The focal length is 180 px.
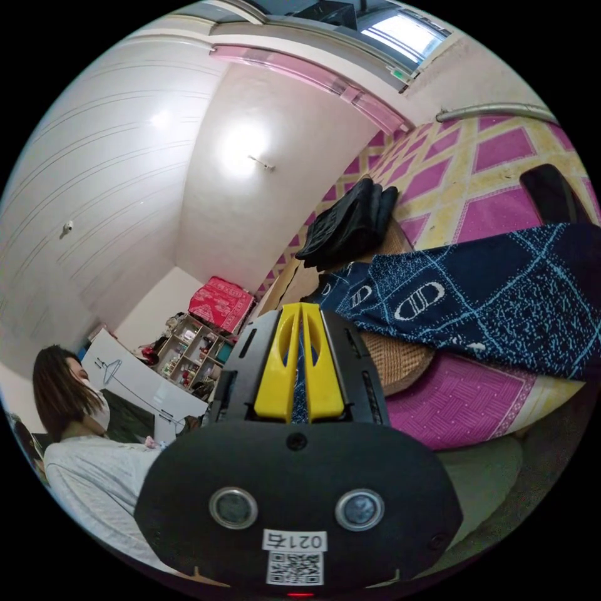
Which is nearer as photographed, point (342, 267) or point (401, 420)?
point (401, 420)

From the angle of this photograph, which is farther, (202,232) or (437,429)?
(202,232)

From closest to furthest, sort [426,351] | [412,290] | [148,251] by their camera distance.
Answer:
[426,351]
[412,290]
[148,251]

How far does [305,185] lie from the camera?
5.832ft

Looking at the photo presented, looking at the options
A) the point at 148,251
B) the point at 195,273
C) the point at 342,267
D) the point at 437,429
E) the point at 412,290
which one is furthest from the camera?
the point at 195,273

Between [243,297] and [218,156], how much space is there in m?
2.268

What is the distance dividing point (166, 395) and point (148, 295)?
2.082 m

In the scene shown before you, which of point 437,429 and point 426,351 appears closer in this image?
point 437,429

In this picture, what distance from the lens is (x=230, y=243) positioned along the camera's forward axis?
258.0 cm

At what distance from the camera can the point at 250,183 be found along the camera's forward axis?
1.880 m

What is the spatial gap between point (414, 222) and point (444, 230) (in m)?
0.113

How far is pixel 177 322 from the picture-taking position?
8.436 feet

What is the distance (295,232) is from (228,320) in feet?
5.781

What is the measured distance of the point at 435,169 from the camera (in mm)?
356

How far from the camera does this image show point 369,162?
1440 mm

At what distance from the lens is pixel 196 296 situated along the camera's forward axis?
9.233 ft

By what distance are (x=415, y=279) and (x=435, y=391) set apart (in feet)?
0.602

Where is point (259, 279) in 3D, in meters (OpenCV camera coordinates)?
(-0.721, -0.429, 2.922)

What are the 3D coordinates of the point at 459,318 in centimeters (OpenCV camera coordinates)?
(19.3, 1.6, 16.7)

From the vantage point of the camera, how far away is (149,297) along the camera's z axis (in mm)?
2706

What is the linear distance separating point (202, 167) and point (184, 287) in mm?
2327

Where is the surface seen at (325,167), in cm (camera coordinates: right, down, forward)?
(25.2, -150.2, 159.2)

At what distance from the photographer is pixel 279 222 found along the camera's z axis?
2.166 m
